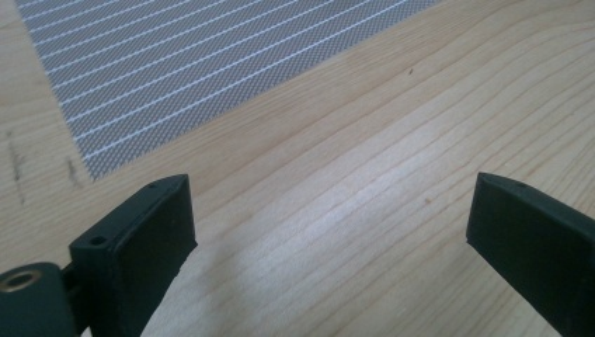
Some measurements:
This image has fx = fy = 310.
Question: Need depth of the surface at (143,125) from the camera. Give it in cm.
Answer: approx. 14.5 cm

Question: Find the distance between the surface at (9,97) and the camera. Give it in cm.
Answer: approx. 15.3 cm

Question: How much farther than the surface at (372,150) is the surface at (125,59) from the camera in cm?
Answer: approx. 2.5 cm

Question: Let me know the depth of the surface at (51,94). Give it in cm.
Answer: approx. 15.4 cm

